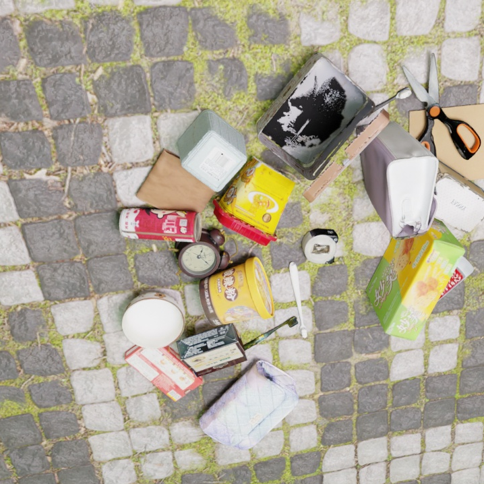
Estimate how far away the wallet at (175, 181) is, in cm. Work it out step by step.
Opposite edges: (148, 172), (205, 207)
Actual size ≈ 11.7 cm
Apparent size = √((205 - 148)² + (207 - 172)²) = 67 px
Focal length ≈ 620 px
Depth = focal length × actual size / apparent size = 620 × 11.7 / 67 = 108.3 cm
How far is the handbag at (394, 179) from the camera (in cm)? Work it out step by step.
Opposite edges: (394, 122), (395, 238)
Actual size ≈ 20.0 cm
Apparent size = √((395 - 394)² + (238 - 122)²) = 116 px
Depth = focal length × actual size / apparent size = 620 × 20.0 / 116 = 106.9 cm
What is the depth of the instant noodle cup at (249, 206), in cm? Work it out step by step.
Opposite edges: (274, 169), (237, 232)
Actual size ≈ 12.8 cm
Apparent size = √((274 - 237)² + (232 - 169)²) = 73 px
Depth = focal length × actual size / apparent size = 620 × 12.8 / 73 = 108.7 cm
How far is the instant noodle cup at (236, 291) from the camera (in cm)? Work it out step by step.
Opposite edges: (200, 298), (270, 285)
Actual size ≈ 13.5 cm
Apparent size = √((270 - 200)² + (298 - 285)²) = 71 px
Depth = focal length × actual size / apparent size = 620 × 13.5 / 71 = 117.9 cm
